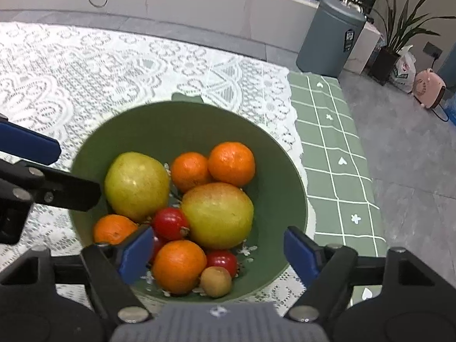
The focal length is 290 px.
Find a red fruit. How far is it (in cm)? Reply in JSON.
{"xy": [170, 225], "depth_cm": 23.4}
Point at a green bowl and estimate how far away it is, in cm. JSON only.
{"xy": [162, 130], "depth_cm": 29.4}
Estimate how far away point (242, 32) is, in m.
1.507
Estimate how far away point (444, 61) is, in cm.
162.0
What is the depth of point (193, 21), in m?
1.483
